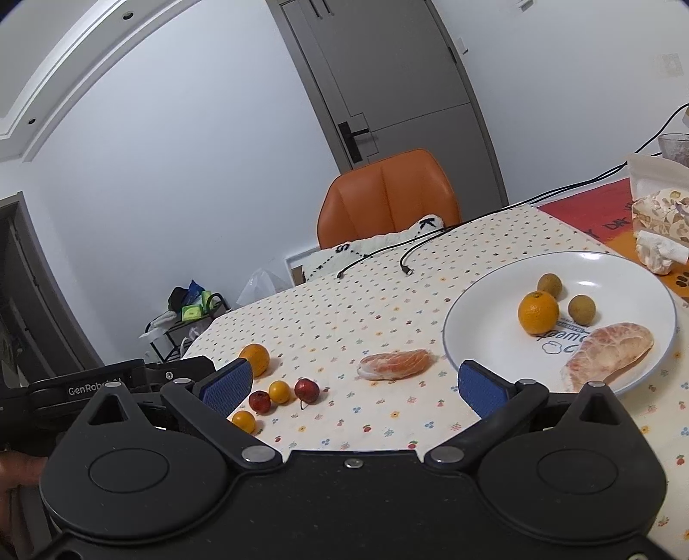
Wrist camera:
How far is it from the point at (x=206, y=304) over to the peeled segment seen at (x=394, y=364), in m?
About 1.82 metres
depth from camera for the point at (x=581, y=135)
Give it in m.
About 0.82 metres
Of the point at (x=163, y=141) and the peeled segment seen at (x=394, y=364), which sits deeper in the scene?
The point at (x=163, y=141)
Looking at this photo, would you say the point at (x=96, y=318) is nearer to the camera than the point at (x=206, y=304)?
No
Along the viewing direction, how far away is the point at (x=128, y=337), in m?
About 2.18 metres
Okay, the point at (x=593, y=193) versus the point at (x=109, y=127): which one's closer to the camera?
The point at (x=593, y=193)
How far would I have to move to get from the point at (x=581, y=135) to the point at (x=128, y=337) in a straight line, in m?
About 3.15 metres
If I drew a straight line from the point at (x=96, y=318) to the point at (x=593, y=193), how long would it be, in m?
About 3.21 metres
